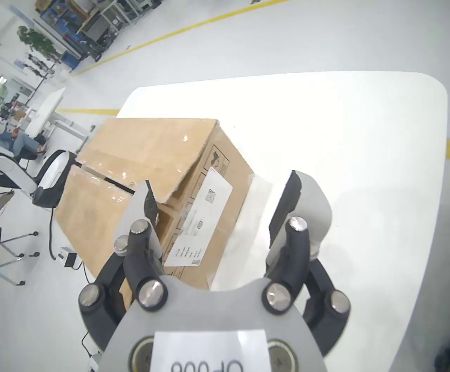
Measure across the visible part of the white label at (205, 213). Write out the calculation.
True size ≈ 12.7 cm
Opposite edges: (180, 266), (223, 177)
Size in pixels = √((223 − 180)² + (266 − 177)²) = 99 px
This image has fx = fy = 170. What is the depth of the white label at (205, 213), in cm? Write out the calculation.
Depth = focal length × true size ÷ size in pixels = 170 × 12.7 ÷ 99 = 21.8 cm
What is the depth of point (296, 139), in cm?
32.2
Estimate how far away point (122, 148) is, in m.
0.281
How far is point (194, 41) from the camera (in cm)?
204.3
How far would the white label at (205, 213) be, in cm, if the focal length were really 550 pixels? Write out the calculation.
Depth = focal length × true size ÷ size in pixels = 550 × 12.7 ÷ 99 = 70.6 cm
